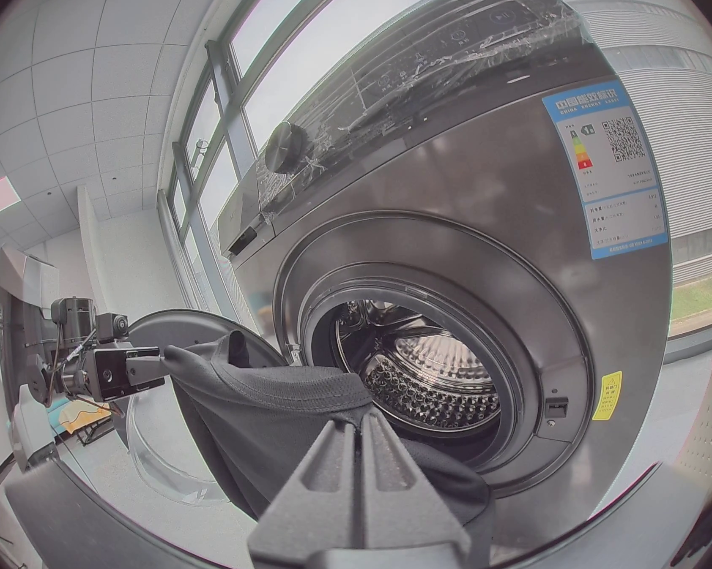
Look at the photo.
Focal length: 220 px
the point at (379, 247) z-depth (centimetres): 21
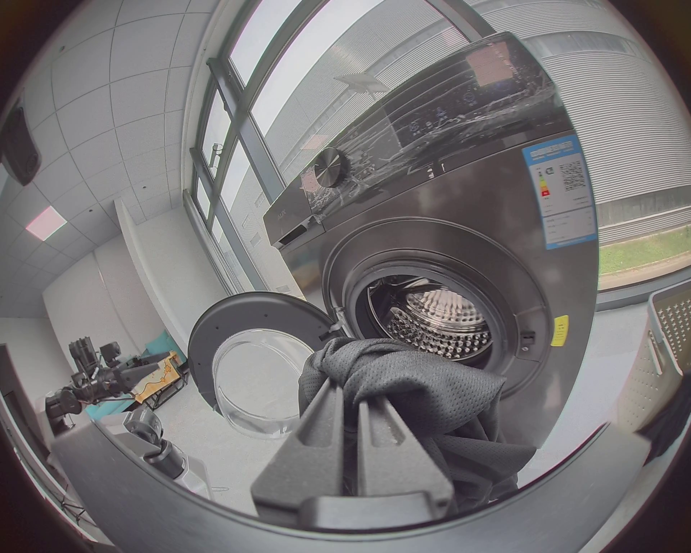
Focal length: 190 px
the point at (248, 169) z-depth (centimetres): 151
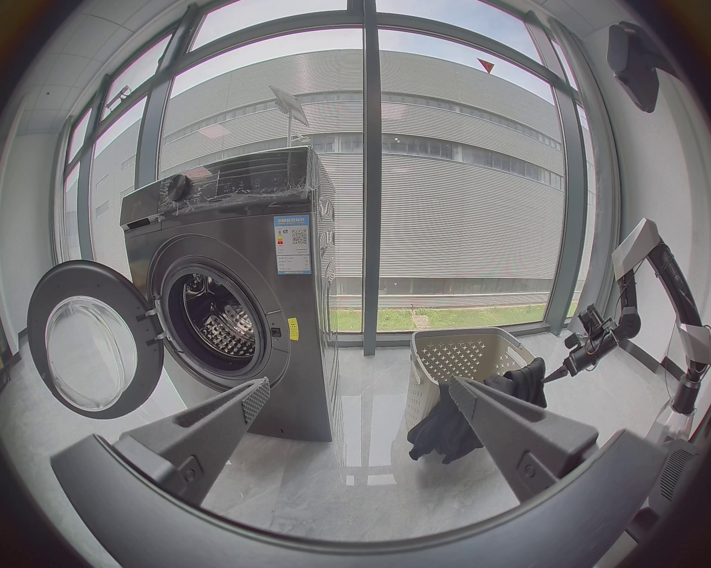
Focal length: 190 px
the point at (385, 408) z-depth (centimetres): 69
